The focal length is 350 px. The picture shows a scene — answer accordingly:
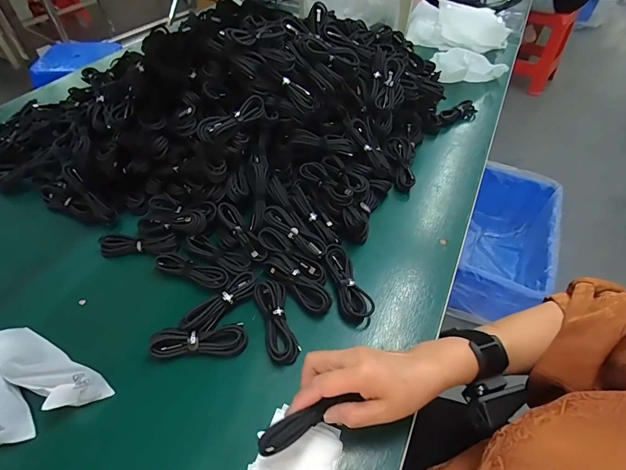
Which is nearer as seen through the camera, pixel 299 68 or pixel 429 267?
pixel 429 267

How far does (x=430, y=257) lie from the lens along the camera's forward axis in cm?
52.0

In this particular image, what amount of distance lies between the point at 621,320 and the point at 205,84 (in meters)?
0.583

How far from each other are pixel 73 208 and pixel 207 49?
1.086ft

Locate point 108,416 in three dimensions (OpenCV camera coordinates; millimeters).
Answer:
(-228, 203, 391)

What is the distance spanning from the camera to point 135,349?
0.434 metres

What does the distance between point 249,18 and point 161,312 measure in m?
0.473

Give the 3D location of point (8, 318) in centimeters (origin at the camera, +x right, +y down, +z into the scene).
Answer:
(-39.5, 10.8, 45.4)

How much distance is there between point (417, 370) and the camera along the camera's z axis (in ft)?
1.081

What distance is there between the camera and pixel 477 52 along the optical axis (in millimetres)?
949

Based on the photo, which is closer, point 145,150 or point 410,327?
point 410,327

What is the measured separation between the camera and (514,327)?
0.376 meters

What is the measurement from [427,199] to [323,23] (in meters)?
0.372

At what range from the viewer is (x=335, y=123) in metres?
0.635

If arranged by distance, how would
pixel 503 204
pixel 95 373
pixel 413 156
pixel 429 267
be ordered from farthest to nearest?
pixel 503 204 → pixel 413 156 → pixel 429 267 → pixel 95 373

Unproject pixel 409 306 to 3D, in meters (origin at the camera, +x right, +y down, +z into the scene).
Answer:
(0.129, 0.095, 0.466)

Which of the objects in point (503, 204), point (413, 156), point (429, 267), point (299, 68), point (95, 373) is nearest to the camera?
point (95, 373)

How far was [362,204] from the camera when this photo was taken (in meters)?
0.554

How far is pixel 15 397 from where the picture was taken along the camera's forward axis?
1.230 feet

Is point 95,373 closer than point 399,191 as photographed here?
Yes

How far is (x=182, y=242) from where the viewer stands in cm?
52.2

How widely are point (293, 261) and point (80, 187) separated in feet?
1.186

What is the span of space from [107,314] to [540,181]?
5.044 feet
